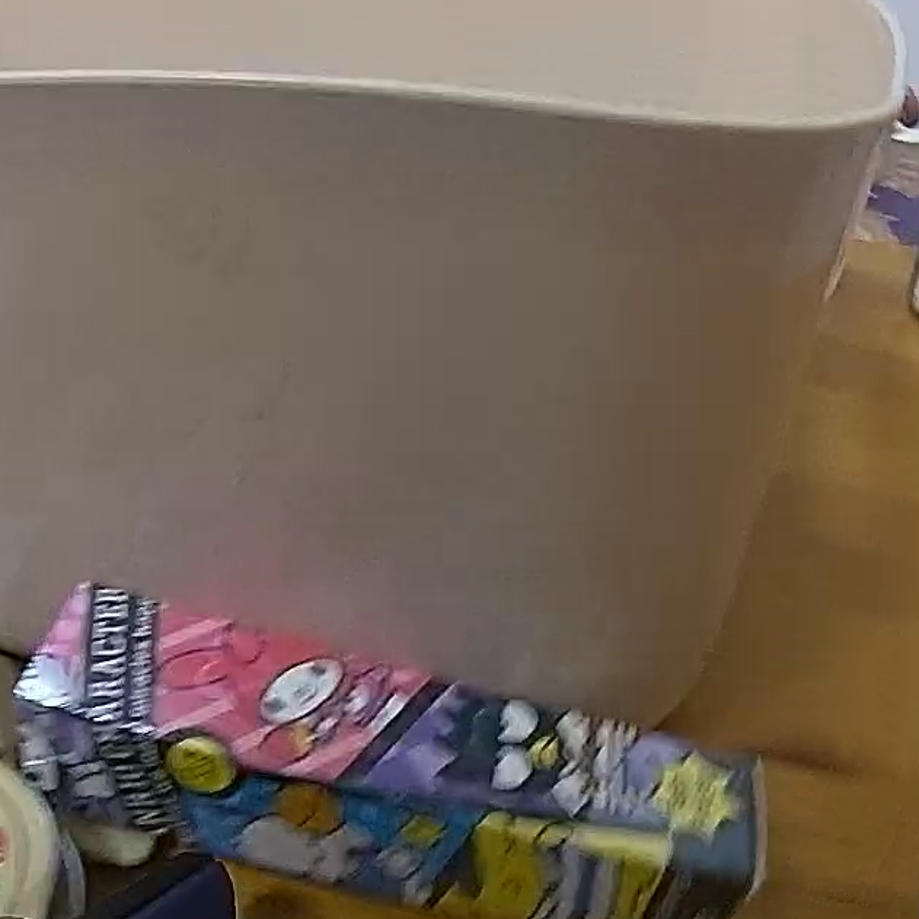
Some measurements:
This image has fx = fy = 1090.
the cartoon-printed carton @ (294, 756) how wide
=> 3.6 cm
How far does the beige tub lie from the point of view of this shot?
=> 11.7 cm
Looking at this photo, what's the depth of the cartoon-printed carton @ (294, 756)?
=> 15.0 cm
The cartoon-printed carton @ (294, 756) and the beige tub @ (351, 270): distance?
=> 6.9 cm
